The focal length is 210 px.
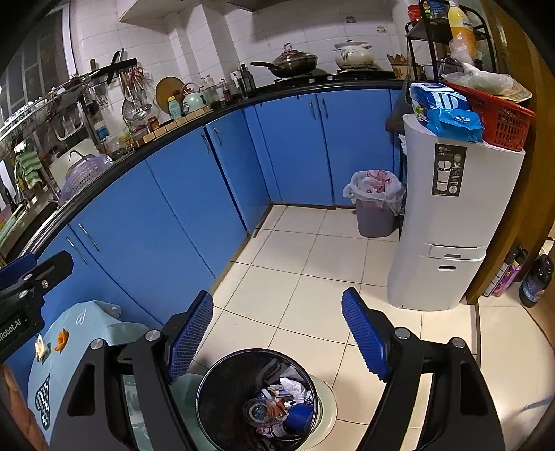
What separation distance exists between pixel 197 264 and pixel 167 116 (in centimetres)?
106.3

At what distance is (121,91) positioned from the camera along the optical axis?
2.640ft

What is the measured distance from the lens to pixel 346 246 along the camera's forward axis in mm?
1103

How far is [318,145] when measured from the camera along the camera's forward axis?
1.095 m

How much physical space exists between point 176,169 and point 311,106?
727 mm

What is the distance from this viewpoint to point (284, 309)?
90.8 centimetres

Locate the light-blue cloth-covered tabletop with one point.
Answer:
(90, 323)

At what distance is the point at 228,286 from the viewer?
108.5 cm

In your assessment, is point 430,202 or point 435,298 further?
point 435,298

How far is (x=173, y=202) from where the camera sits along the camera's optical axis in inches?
31.50

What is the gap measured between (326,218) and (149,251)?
101.2 cm

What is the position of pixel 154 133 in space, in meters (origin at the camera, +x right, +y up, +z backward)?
(-0.485, 0.403, -0.669)

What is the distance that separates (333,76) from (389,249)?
998 mm

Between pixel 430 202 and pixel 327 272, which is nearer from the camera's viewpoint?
pixel 430 202

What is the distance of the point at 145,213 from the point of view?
682mm

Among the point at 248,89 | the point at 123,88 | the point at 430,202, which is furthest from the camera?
the point at 248,89

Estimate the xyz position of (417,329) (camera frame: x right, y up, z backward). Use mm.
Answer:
(559, -373, -659)

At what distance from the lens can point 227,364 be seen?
0.353 meters
